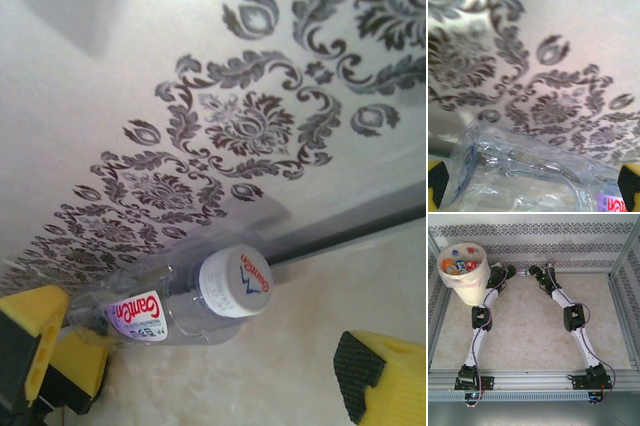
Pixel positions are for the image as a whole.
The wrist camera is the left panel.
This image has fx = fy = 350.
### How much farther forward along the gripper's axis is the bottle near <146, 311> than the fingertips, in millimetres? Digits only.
78

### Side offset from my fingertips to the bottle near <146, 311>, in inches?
left by 0.4

